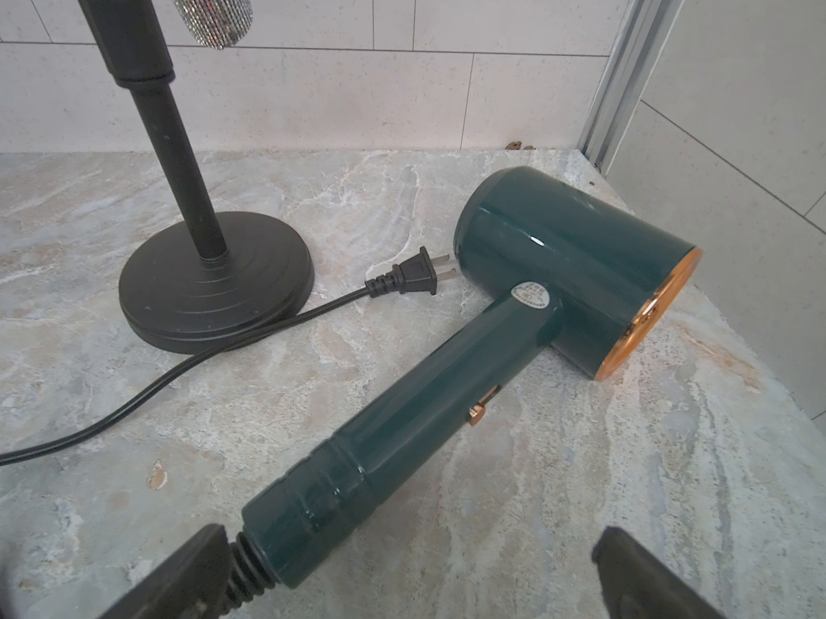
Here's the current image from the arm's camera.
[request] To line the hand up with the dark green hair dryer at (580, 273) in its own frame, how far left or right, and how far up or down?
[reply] 8.3 centimeters right, 2.7 centimeters up.
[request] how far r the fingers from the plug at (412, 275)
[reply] 17.1 centimeters.
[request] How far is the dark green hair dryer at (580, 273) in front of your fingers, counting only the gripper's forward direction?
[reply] 11.4 centimeters.
